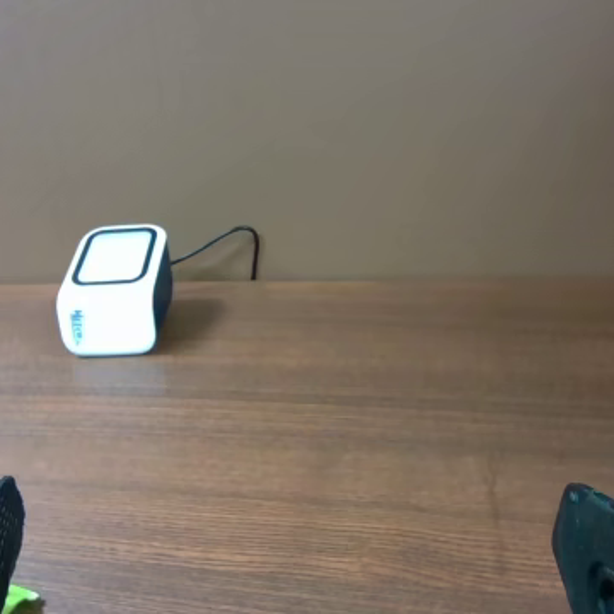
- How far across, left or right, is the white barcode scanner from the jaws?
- About 6.1 inches to the left, I think.
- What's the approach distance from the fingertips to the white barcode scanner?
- About 15.2 inches.
